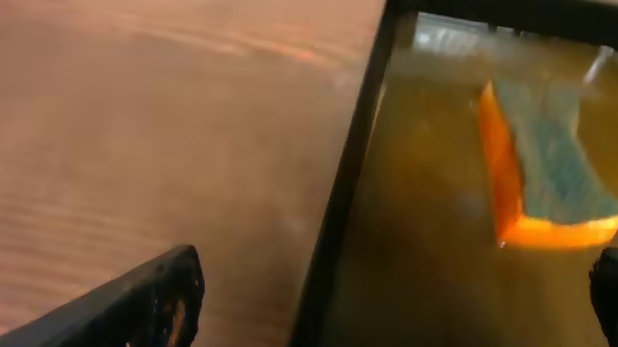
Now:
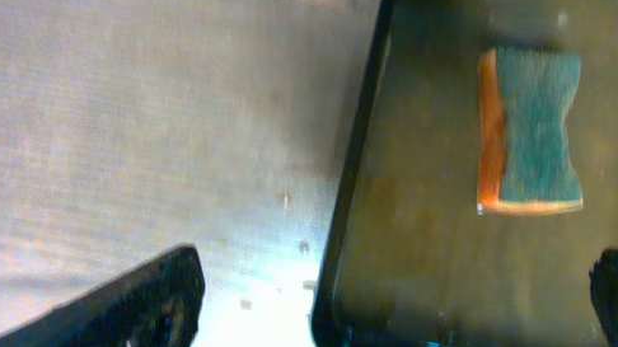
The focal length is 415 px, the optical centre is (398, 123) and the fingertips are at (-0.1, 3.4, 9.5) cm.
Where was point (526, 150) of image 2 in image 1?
[543, 164]
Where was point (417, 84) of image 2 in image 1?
[414, 124]
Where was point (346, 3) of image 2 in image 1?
[341, 66]
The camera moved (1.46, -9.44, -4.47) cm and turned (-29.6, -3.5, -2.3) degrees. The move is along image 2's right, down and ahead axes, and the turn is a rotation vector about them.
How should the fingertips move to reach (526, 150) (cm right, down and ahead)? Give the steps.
In image 1: (543, 164)
Lens distortion: small
Without the rotation = (543, 164) rotated by (29.6, 3.5, 2.3) degrees = (589, -56)
Parallax in y = -56 - 150 = -206 px
Pixels from centre = -56 - 123 = -179 px
Depth = (focal length × move down - pixels from centre × move ahead) / parallax = (415 × (-9.44) - (-179) × (-4.47)) / (-206) = (-3917.6 - 800.13) / (-206) = -4717.73 / (-206) = 22.9 cm
Right of the camera = (x - centre x) × depth / focal length = (526 - 398) × 22.9 / 415 = 7.1 cm
Down from the camera = (y - centre y) × depth / focal length = (150 - 123) × 22.9 / 415 = 1.5 cm
From the fingertips = (right, down, depth) - fingertips = (7.1, 1.5, 22.9) - (-0.1, 3.4, 9.5) = (7.2, -1.9, 13.4) cm
Between the fingers? no
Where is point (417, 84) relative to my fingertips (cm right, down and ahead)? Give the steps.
In image 1: (414, 124)
Lens distortion: small
Without the rotation = (414, 124) rotated by (29.6, 3.5, 2.3) degrees = (449, -111)
Parallax in y = -111 - 84 = -195 px
Pixels from centre = -111 - 123 = -234 px
Depth = (focal length × move down - pixels from centre × move ahead) / parallax = (415 × (-9.44) - (-234) × (-4.47)) / (-195) = (-3917.6 - 1045.98) / (-195) = -4963.58 / (-195) = 25.5 cm
Right of the camera = (x - centre x) × depth / focal length = (417 - 398) × 25.5 / 415 = 1.2 cm
Down from the camera = (y - centre y) × depth / focal length = (84 - 123) × 25.5 / 415 = -2.4 cm
From the fingertips = (right, down, depth) - fingertips = (1.2, -2.4, 25.5) - (-0.1, 3.4, 9.5) = (1.3, -5.8, 16.0) cm
Between the fingers? no
